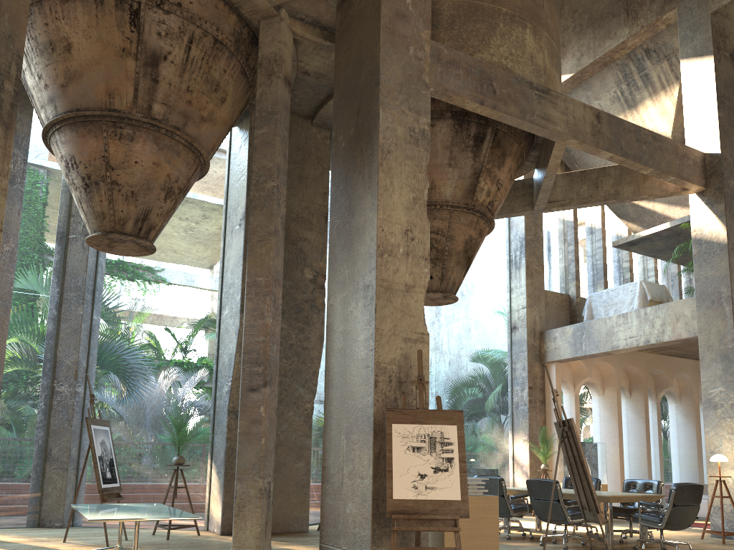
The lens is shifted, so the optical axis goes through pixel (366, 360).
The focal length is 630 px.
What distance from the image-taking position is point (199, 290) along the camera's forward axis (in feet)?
77.7

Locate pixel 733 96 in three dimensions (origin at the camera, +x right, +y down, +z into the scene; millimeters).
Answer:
(6293, -4531, 10812)

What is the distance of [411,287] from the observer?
20.4 ft

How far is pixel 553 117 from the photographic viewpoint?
350 inches

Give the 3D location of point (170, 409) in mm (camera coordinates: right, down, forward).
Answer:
(-12488, 3124, 39979)

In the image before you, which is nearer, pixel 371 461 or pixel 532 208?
pixel 371 461

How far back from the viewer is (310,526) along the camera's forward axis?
409 inches

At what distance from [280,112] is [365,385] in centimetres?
358

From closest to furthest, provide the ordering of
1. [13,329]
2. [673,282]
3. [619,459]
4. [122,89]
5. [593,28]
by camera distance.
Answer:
[122,89], [593,28], [619,459], [673,282], [13,329]

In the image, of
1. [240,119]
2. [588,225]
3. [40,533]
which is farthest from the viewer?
[588,225]

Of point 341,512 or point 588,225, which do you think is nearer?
point 341,512

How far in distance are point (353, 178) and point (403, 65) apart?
4.13 ft

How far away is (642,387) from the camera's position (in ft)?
50.0

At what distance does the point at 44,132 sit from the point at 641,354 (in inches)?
525

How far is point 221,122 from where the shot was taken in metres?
8.09

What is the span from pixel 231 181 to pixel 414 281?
16.8 feet

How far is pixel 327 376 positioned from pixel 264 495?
1439 millimetres

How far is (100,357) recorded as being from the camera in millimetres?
38110

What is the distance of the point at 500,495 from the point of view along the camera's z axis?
9050 mm

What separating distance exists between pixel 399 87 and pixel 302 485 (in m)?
5.74

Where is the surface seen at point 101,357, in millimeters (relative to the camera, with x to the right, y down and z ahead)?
(-16134, -145, 38269)

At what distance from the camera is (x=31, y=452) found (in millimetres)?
37020

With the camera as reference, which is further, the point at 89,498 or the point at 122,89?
the point at 89,498
